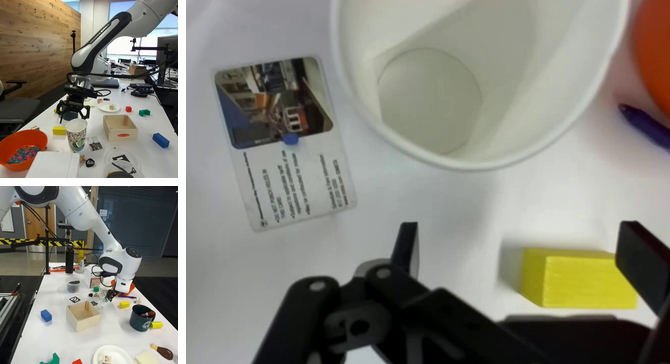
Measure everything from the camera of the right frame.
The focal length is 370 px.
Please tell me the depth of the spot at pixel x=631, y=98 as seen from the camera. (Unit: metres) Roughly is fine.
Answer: 0.23 metres
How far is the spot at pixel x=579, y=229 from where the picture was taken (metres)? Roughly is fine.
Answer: 0.22 metres
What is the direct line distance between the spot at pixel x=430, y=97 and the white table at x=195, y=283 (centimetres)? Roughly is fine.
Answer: 15 centimetres
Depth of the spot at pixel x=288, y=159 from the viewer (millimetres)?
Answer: 196 millimetres
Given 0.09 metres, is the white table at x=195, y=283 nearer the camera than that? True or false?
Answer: false
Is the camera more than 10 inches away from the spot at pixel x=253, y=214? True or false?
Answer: false
